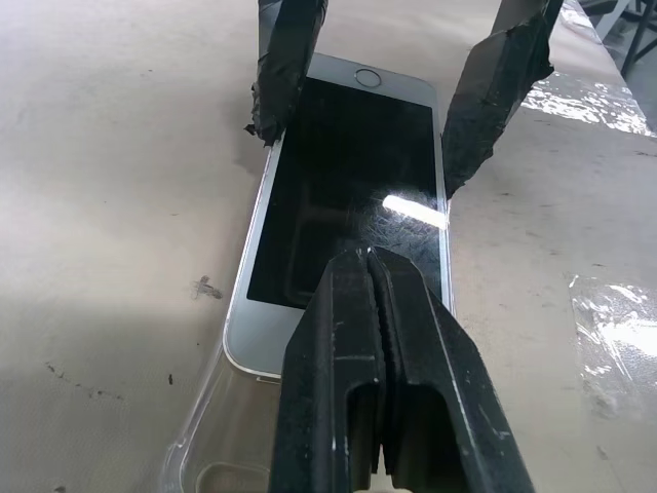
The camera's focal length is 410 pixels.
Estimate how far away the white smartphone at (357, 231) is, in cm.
11.2
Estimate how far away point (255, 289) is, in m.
0.102
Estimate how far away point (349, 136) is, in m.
0.125
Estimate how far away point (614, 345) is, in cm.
10.8
